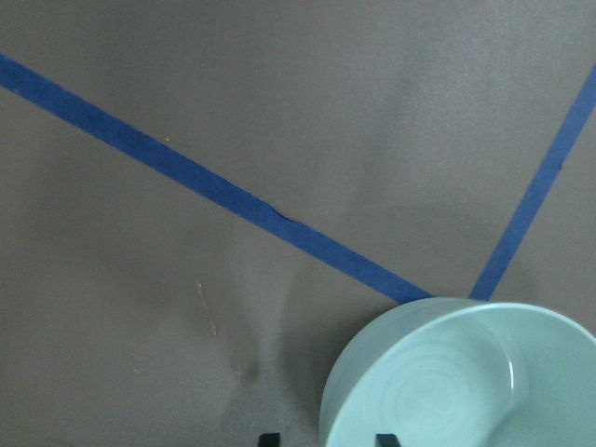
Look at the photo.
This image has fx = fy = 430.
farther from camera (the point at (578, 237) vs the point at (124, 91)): the point at (578, 237)
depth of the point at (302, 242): 18 cm
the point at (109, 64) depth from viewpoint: 16 cm
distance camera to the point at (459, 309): 15 cm
